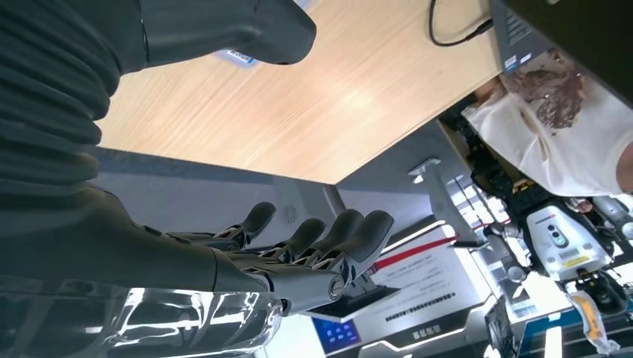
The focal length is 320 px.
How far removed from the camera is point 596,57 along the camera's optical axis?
0.226 m

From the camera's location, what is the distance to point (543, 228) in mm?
1665

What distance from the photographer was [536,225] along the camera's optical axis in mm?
1683

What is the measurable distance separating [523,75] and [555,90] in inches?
3.02

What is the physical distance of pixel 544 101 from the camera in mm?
727

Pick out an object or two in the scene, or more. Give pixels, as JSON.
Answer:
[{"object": "wooden tabletop", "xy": [298, 120]}]

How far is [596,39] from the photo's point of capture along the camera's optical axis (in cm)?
22.5

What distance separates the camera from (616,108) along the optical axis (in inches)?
25.54

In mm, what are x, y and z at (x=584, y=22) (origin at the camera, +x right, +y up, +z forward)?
(194, 116, 229)

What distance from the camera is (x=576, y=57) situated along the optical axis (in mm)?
237

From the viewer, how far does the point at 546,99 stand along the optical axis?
0.724 metres

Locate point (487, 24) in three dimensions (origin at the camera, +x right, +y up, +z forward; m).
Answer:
(0.221, 0.204, 0.408)
